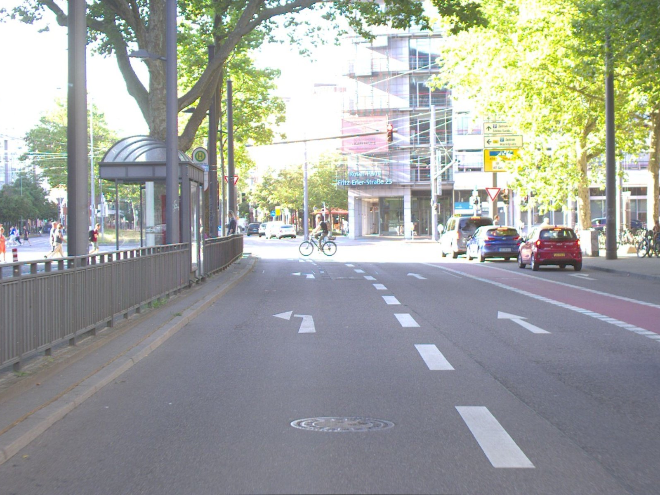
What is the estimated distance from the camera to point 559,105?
220ft

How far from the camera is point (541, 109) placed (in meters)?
61.1

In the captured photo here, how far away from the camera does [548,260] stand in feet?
151

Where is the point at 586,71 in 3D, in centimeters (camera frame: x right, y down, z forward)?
(964, -659, 5314)

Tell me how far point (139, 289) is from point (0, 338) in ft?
27.4

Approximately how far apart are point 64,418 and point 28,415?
263 mm

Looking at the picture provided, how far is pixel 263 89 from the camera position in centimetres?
5811

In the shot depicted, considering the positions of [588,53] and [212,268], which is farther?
[588,53]

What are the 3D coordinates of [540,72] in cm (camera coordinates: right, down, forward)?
(860, -709, 5756)

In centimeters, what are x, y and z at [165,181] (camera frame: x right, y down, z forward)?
(-370, -148, 3178)

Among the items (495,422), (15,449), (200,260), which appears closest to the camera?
(15,449)

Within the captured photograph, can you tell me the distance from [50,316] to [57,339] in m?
0.49

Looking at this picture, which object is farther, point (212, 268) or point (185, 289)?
point (212, 268)

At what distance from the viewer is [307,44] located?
158ft

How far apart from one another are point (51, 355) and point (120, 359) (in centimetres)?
123

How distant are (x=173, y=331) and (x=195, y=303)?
18.8ft

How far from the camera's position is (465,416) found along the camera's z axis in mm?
11298

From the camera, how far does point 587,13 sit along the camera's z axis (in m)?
57.2

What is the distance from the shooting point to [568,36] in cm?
5486

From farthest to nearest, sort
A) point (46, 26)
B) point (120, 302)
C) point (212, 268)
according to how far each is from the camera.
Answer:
point (46, 26), point (212, 268), point (120, 302)

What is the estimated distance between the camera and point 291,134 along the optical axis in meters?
57.4

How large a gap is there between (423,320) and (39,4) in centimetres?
2439

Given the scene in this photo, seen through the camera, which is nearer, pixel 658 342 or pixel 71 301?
pixel 71 301
